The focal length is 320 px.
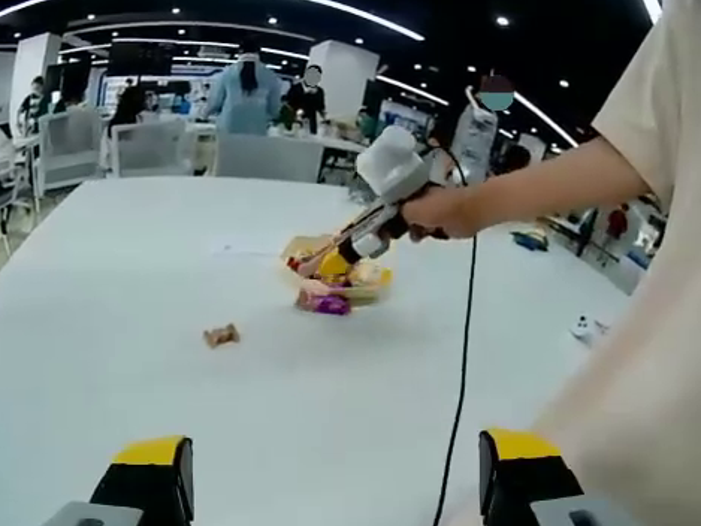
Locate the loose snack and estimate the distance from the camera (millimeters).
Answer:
[223,335], 364 millimeters

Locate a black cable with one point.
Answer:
[458, 414]

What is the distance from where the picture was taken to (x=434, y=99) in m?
5.524

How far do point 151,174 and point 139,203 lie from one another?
1.188 meters

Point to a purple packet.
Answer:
(325, 304)

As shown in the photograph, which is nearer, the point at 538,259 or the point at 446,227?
the point at 446,227

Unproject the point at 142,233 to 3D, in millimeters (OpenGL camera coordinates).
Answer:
(-427, 69, -553)

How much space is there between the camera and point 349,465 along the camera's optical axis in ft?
0.842

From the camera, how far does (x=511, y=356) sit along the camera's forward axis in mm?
489

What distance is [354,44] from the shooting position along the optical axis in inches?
190.76

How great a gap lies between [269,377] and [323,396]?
0.065 meters

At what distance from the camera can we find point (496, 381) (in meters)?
0.418

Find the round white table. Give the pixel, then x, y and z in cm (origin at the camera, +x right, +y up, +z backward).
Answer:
(112, 310), at (-32.8, -5.9, -34.5)

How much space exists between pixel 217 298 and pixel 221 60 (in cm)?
654.2

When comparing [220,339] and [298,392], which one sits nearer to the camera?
[298,392]

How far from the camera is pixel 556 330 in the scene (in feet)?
2.044

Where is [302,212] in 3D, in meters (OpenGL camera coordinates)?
(-0.132, 0.140, -0.869)

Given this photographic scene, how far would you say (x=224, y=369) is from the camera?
32.5 centimetres

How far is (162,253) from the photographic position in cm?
50.9

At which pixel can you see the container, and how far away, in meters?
[369, 286], 0.533 meters

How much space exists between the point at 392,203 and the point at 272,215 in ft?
1.674

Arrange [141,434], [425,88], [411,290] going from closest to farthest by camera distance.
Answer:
[141,434] < [411,290] < [425,88]
